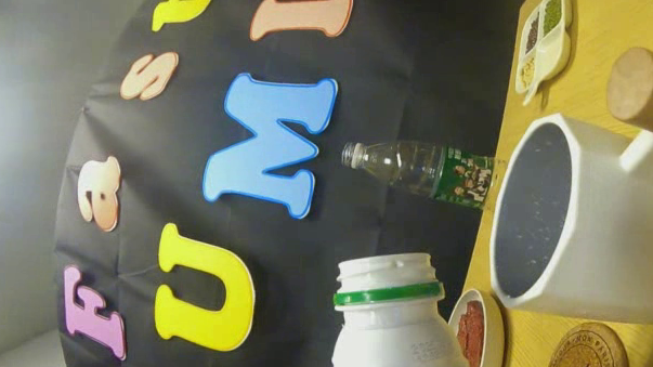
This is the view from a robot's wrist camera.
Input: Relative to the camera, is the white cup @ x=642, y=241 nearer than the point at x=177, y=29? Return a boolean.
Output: true
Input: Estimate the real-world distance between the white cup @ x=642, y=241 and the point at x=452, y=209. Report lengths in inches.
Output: 24.3 inches
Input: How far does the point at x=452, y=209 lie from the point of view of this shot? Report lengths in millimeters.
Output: 667 millimeters
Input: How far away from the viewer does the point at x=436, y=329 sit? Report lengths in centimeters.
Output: 9.9 centimeters
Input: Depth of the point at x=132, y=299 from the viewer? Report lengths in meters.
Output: 0.820 meters
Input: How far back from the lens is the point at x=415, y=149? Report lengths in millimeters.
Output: 366 millimeters
